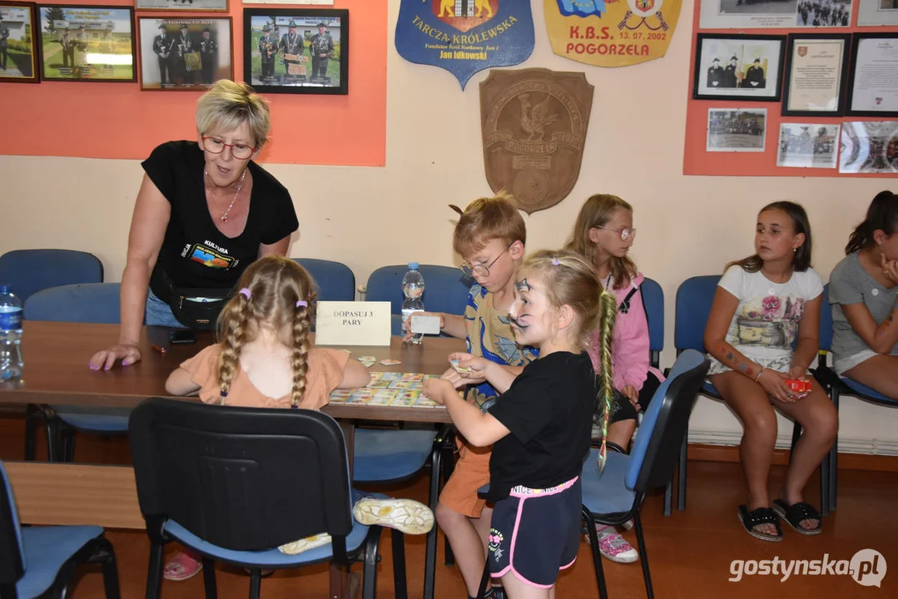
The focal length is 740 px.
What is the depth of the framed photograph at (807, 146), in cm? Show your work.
Edges: (777, 146), (838, 146)
Physical size ≈ 30.6 cm
Apparent size = 838 - 777 = 61 px
Distance = focal length * physical size / apparent size = 740 * 30.6 / 61 = 371.2 cm
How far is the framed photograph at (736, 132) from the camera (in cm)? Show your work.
Edges: (707, 129), (766, 129)
Physical size ≈ 29.8 cm
Apparent size = 766 - 707 = 59 px
Distance = focal length * physical size / apparent size = 740 * 29.8 / 59 = 373.8 cm
